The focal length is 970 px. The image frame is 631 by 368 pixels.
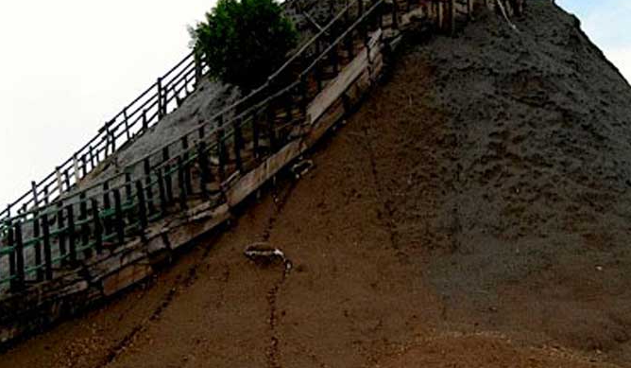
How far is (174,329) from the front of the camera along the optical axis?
41.3 feet

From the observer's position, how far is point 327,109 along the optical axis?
53.9 ft

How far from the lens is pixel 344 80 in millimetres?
16818

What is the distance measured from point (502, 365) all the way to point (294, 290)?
352 cm

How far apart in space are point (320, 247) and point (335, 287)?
110cm

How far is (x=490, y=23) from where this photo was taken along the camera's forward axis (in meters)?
19.0

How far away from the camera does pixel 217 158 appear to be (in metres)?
16.0

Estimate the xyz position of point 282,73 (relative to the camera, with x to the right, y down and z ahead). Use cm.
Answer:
(-58, -200, 1775)

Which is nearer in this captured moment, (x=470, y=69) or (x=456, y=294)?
(x=456, y=294)

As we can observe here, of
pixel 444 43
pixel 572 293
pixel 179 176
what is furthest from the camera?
pixel 444 43

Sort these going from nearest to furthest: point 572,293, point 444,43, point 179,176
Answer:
point 572,293 < point 179,176 < point 444,43

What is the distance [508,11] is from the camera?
19.8 m

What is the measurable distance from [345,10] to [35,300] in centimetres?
789

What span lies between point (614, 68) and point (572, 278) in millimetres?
9585

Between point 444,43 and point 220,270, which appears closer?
point 220,270

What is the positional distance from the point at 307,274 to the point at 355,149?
127 inches

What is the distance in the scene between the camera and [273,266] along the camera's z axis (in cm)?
1369

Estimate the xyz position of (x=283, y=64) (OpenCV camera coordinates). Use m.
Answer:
(-0.55, -2.09, 17.18)

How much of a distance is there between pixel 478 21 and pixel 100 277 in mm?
9402

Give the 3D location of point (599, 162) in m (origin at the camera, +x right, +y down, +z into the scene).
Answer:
(4.69, -0.36, 15.81)

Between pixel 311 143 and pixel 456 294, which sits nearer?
pixel 456 294

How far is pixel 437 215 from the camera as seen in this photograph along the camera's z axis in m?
14.6

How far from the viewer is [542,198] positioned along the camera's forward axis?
1479 centimetres
